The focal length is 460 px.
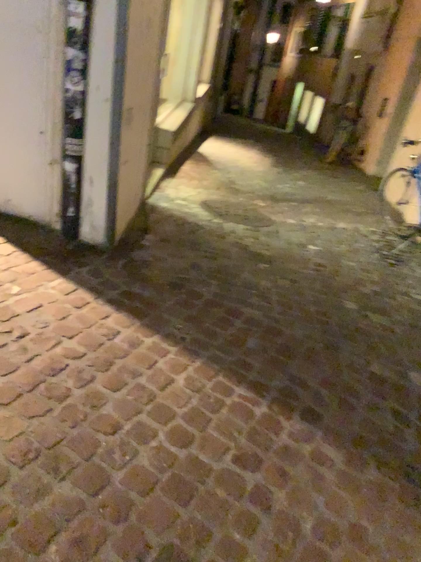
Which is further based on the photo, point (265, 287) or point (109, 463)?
point (265, 287)

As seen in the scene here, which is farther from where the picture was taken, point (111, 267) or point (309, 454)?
point (111, 267)

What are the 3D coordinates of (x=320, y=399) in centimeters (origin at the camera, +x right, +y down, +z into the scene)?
(45, 51, 190)

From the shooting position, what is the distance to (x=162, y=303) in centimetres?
230

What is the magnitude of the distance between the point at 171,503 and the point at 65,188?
5.96 feet

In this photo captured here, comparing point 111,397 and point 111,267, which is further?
point 111,267

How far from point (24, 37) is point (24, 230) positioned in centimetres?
99

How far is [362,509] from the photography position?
148 centimetres

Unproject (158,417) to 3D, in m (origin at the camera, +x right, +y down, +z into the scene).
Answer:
(-0.18, 0.50, 1.62)

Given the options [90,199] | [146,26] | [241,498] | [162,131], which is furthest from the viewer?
[162,131]

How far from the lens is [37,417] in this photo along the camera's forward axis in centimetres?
150

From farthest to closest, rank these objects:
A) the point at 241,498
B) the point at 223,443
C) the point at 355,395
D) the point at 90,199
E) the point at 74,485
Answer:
the point at 90,199 > the point at 355,395 > the point at 223,443 > the point at 241,498 > the point at 74,485

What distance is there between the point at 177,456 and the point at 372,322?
155 centimetres

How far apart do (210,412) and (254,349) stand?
0.49 meters

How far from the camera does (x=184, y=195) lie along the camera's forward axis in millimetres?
4289

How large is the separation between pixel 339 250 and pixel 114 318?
2.27m

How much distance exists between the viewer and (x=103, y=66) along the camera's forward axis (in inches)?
88.7

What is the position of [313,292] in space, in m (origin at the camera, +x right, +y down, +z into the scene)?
(0.64, 0.10, 2.84)

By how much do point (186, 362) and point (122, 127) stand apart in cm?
137

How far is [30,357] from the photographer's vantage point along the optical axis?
1.74 m

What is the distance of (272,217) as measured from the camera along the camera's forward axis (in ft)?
14.0

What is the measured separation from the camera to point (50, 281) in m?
2.24

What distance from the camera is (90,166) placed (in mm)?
2482
